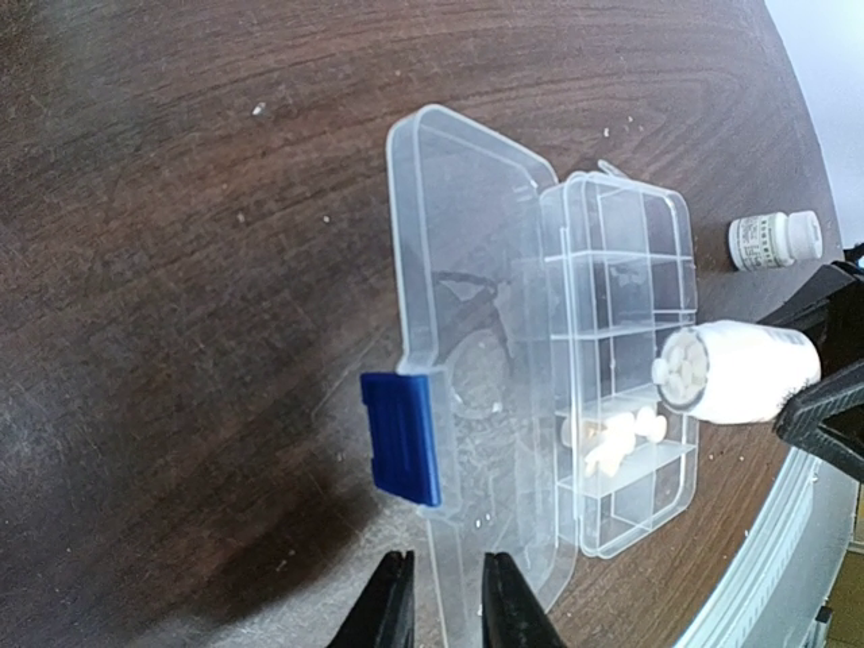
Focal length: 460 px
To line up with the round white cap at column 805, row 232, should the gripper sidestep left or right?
right
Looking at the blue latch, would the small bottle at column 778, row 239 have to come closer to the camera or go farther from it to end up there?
closer
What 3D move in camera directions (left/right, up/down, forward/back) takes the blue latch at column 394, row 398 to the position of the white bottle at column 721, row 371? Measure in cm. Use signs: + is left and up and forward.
[-8.6, 0.2, 2.7]
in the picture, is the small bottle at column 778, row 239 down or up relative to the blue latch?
up
